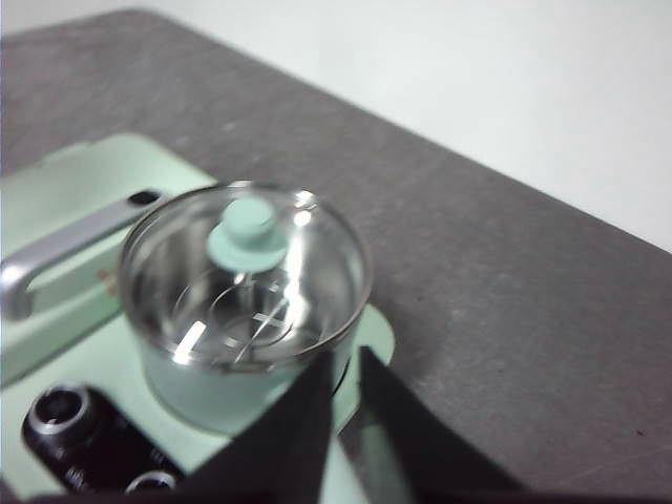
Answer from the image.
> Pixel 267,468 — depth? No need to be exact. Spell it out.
Seven centimetres
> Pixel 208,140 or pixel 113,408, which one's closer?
Pixel 113,408
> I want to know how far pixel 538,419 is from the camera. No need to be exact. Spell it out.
Forty-one centimetres
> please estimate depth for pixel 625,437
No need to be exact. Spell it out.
Forty-one centimetres
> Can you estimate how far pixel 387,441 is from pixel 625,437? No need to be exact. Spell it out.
Forty-three centimetres
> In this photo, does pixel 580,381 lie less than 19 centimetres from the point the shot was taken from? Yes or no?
No
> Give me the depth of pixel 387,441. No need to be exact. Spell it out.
Eight centimetres
